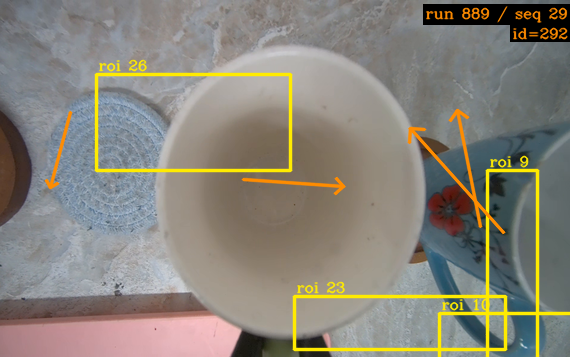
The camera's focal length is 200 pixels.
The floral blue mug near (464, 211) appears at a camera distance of 10.4 cm.
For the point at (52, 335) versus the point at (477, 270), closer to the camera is the point at (477, 270).
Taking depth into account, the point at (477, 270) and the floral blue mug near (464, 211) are 3.0 cm apart.
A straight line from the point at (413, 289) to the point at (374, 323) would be 5.1 cm long.
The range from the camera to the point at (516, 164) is 9.1 cm.
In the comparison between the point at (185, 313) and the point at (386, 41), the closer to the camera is the point at (185, 313).
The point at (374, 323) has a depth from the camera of 20.1 cm.
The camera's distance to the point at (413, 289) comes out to 20.6 cm.
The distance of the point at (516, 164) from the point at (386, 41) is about 15.5 cm.
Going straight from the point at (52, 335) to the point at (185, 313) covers 11.5 cm.
